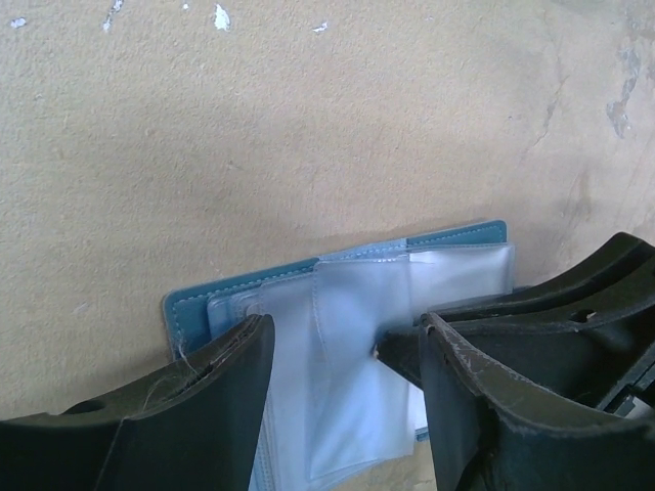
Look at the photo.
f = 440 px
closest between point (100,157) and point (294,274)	Point (100,157)
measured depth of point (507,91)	21.9 centimeters
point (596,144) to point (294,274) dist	22.7 centimeters
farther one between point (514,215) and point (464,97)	Point (514,215)
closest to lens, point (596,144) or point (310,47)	Point (310,47)
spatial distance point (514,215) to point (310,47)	14.6 centimeters
